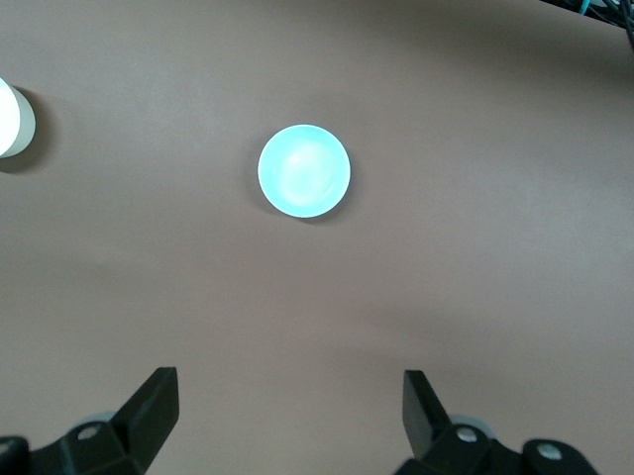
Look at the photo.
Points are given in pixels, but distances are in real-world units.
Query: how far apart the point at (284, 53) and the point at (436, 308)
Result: roughly 16.6 inches
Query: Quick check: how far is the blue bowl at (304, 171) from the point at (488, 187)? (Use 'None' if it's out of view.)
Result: About 10.4 inches, straight-line.
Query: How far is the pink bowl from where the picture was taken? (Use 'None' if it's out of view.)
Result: None
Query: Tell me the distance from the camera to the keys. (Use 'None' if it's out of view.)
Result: None
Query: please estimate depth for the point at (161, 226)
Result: Close to 21.4 inches.
